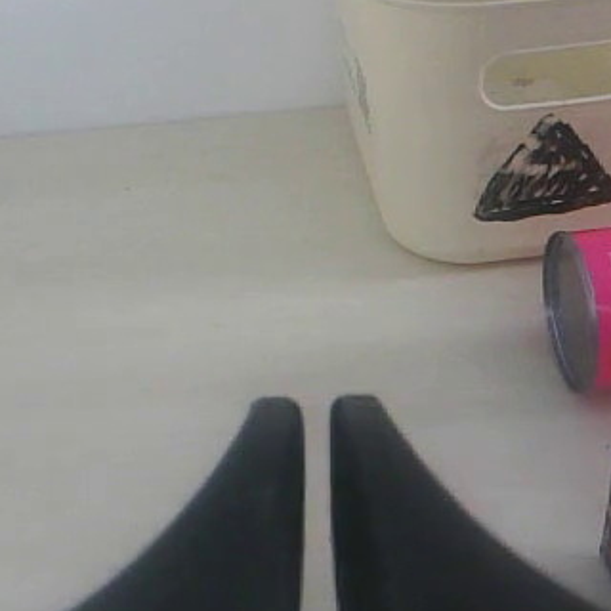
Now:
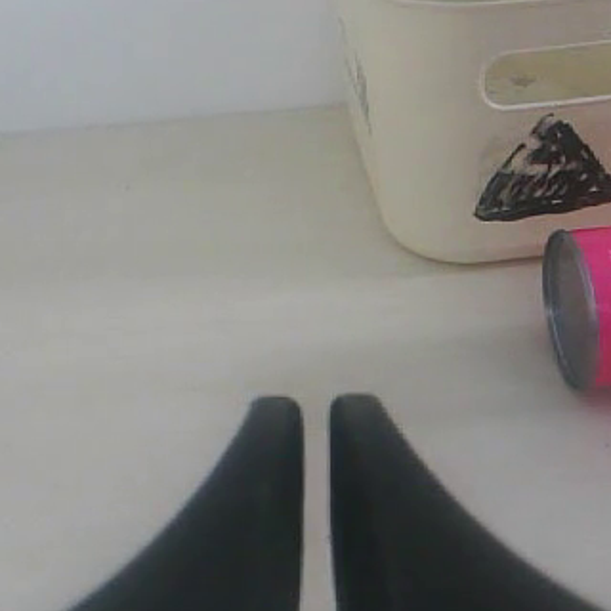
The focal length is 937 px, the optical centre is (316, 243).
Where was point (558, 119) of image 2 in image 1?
[558, 119]
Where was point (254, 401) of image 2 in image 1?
[255, 403]
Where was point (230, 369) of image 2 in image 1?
[230, 371]
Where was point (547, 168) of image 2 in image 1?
[546, 169]
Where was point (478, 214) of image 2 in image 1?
[478, 215]
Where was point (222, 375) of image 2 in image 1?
[223, 377]
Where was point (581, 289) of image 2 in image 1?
[581, 290]
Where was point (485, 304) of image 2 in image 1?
[486, 305]
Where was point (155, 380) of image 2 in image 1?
[156, 383]
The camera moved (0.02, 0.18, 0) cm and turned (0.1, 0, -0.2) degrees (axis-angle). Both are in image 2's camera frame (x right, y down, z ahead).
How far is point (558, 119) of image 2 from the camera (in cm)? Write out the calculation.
In image 1: (558, 119)
Lens distortion: small
With the camera's turn undone = (558, 119) rotated by (-0.1, 0, 0.2) degrees = (558, 122)
Parallax in y = 122 - 119 = 3 px, too small to triangulate
Depth ≈ 44.3 cm
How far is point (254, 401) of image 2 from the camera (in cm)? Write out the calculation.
In image 1: (255, 403)
Lens distortion: small
With the camera's turn undone = (255, 403) rotated by (-0.1, 0, 0.2) degrees = (254, 404)
Parallax in y = 404 - 401 = 3 px, too small to triangulate
Depth ≈ 41.2 cm
